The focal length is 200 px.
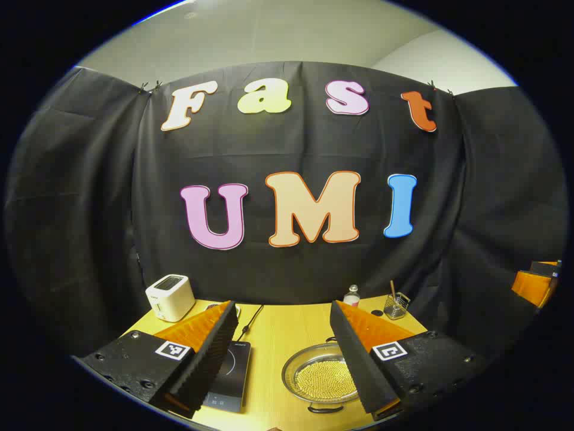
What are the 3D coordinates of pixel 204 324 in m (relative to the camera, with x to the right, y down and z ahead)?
(-0.055, 0.082, 0.099)

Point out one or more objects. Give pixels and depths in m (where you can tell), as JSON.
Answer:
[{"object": "black induction cooktop", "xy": [231, 376]}, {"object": "small bottle", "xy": [351, 296], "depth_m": 0.600}, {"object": "pot", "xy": [320, 378]}, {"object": "black cord", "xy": [247, 326]}, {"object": "stick", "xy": [392, 287], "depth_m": 0.644}]

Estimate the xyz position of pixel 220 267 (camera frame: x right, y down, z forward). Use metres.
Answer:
(-0.282, 0.248, 0.749)

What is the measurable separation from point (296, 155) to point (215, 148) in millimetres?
327

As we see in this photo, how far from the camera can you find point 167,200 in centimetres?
73.5

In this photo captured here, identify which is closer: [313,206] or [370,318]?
[370,318]

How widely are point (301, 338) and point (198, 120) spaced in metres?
1.078

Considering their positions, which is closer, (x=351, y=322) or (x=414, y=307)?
(x=351, y=322)

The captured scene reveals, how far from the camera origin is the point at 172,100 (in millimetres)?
686

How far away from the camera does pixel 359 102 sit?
1.994ft

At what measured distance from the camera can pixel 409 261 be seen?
2.294ft

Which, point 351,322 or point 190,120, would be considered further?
point 190,120

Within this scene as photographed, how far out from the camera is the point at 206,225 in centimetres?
73.2

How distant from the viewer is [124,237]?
0.692 m

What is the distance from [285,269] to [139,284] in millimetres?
801

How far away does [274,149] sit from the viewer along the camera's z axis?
0.668m

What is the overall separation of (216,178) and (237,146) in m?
0.162

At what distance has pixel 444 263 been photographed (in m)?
0.647
